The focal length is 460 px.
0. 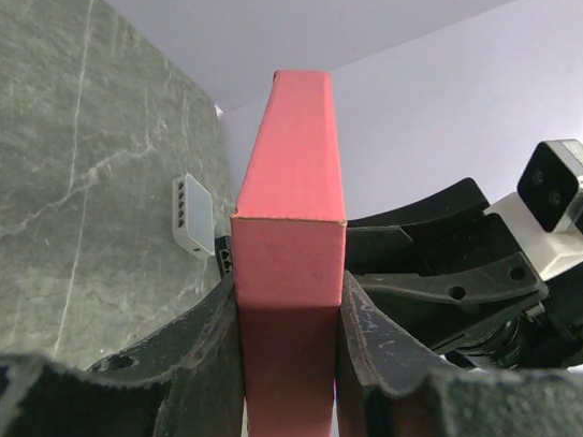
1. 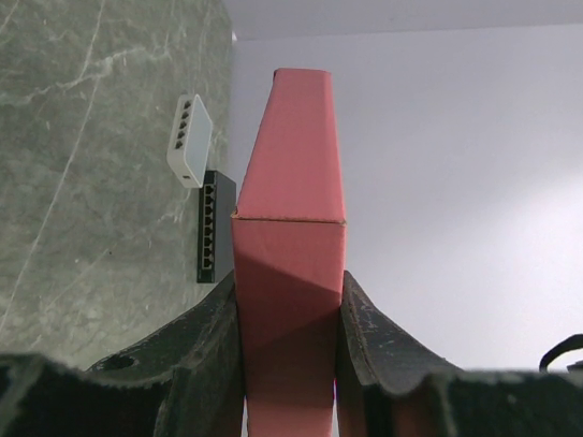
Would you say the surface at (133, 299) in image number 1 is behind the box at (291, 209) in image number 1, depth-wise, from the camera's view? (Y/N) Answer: Y
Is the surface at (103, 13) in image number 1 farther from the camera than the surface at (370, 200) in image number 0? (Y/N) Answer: N
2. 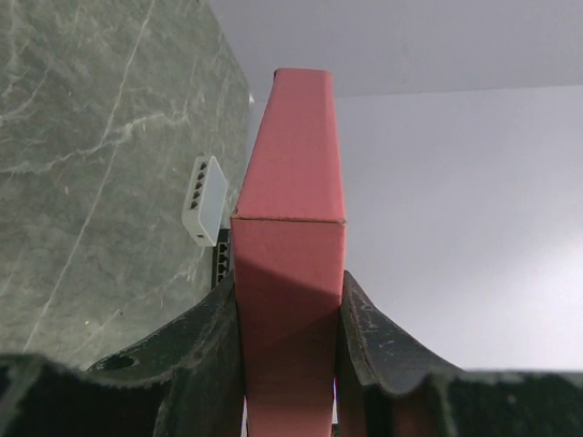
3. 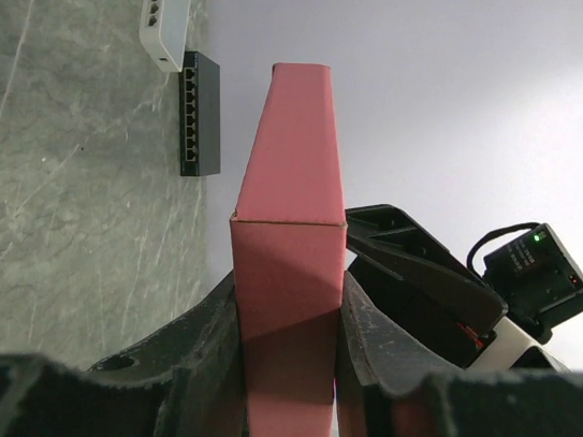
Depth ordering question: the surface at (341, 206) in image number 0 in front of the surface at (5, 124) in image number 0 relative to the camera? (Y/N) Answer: Y
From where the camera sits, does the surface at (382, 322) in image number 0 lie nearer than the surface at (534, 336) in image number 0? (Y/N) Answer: Y
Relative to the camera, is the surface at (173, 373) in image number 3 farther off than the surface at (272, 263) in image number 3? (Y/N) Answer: N
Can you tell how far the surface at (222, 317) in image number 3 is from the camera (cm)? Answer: 10.1 cm
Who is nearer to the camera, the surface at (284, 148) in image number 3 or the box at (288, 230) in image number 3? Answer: the box at (288, 230) in image number 3
